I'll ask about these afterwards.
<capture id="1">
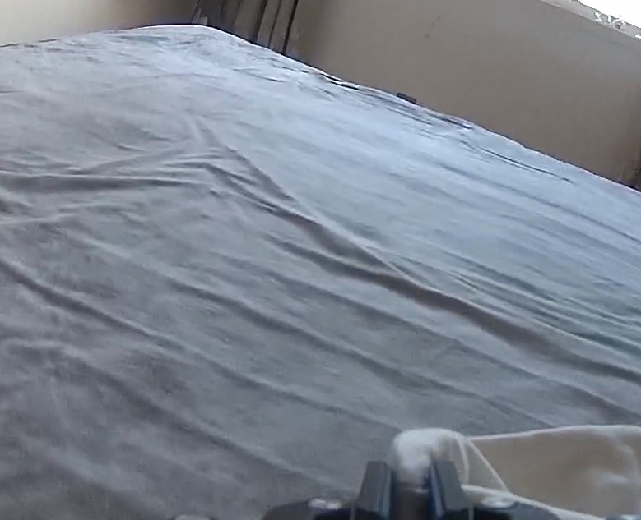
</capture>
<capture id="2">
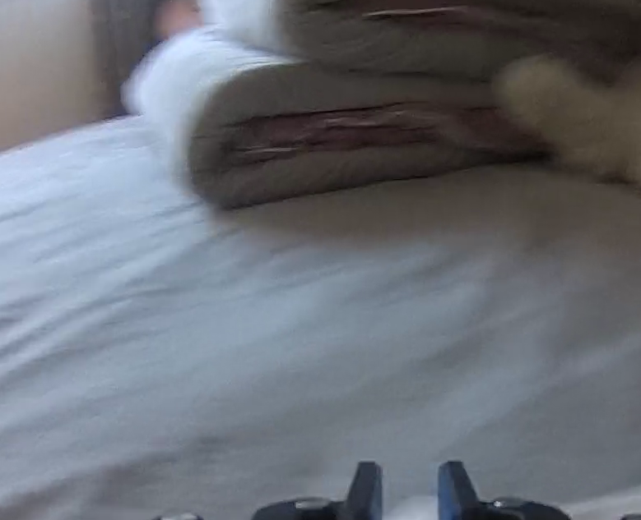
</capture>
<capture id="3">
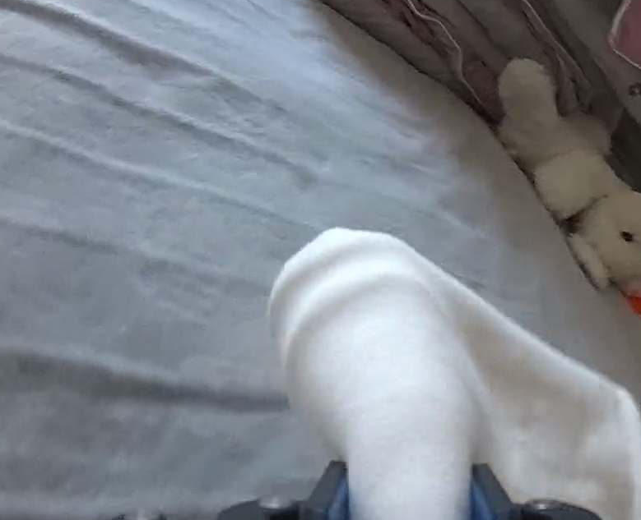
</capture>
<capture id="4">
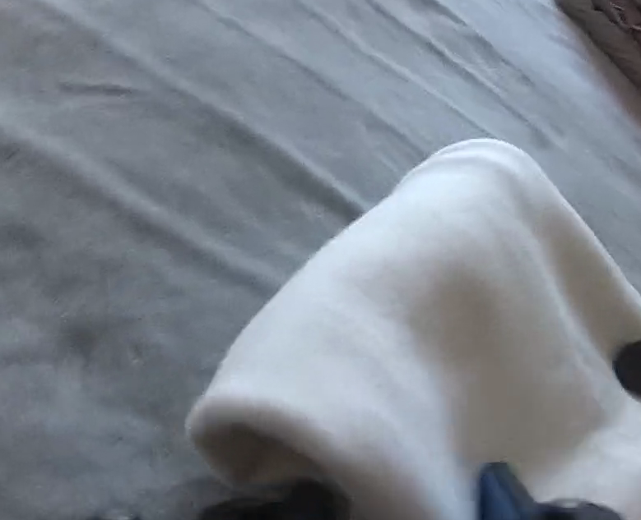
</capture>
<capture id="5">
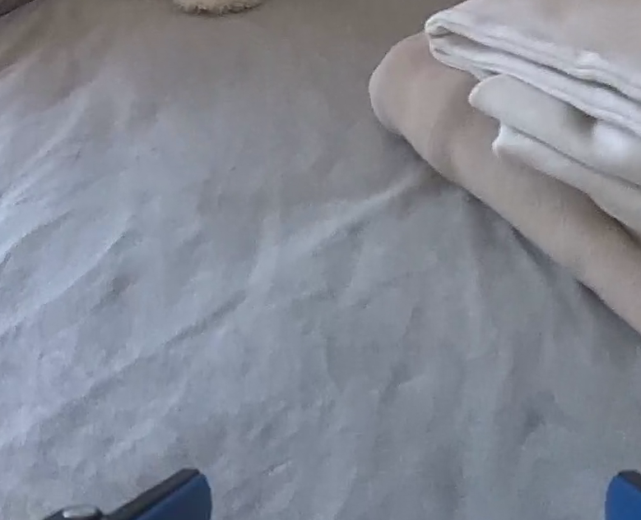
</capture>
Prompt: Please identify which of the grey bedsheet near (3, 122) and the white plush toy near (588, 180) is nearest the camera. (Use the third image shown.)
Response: Comparing how far the grey bedsheet near (3, 122) and the white plush toy near (588, 180) are from the camera, the nearer is the grey bedsheet.

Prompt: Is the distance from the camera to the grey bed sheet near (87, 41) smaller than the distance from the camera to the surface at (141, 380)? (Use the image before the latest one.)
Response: Nope.

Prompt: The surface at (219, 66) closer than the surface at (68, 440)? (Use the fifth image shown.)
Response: Nope.

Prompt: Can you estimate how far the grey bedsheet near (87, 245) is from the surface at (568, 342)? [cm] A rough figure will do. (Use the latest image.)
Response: The surface at (568, 342) and the grey bedsheet near (87, 245) are 23 cm apart.

